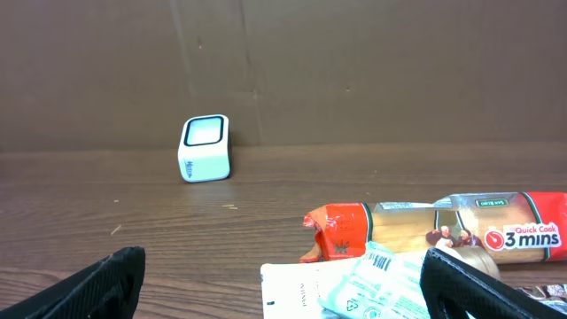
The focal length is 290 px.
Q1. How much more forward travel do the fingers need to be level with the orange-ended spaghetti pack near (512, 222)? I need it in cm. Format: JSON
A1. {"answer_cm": 17.4}

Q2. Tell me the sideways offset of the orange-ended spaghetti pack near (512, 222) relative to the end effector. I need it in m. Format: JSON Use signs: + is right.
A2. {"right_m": 0.242}

